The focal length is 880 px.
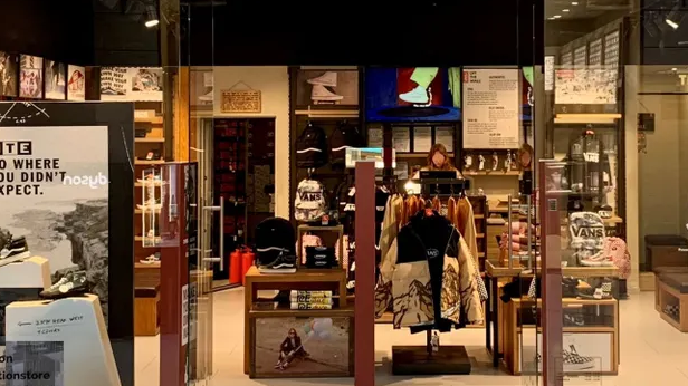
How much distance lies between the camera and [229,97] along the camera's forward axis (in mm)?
9605

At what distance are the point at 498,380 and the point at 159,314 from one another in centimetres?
245

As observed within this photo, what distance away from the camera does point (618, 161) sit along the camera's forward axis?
4.73m

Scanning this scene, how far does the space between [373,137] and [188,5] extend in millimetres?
4322

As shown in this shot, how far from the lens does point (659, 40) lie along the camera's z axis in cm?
470

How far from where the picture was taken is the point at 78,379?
497 cm

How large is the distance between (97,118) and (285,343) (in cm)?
229

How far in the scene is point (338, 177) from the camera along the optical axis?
9244 millimetres

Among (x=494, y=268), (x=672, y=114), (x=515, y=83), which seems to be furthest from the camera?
(x=515, y=83)

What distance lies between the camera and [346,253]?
303 inches

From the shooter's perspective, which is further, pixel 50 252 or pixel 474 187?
pixel 474 187

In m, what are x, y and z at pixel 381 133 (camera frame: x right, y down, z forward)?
(0.40, -0.63, 9.26)

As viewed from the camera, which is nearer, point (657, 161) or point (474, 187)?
point (657, 161)

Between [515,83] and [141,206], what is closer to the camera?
[141,206]

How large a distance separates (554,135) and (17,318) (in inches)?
121

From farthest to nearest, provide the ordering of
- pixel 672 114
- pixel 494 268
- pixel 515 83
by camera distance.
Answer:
pixel 515 83 → pixel 494 268 → pixel 672 114

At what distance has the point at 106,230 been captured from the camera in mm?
4992

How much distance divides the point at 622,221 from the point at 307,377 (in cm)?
266

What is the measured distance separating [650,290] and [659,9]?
1553mm

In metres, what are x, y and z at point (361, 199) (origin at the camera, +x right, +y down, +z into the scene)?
(0.10, 0.03, 5.11)

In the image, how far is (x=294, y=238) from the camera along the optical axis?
6803mm

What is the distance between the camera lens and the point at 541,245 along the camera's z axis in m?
4.91

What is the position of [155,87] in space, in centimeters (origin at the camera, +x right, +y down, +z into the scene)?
(-110, -63, 530)
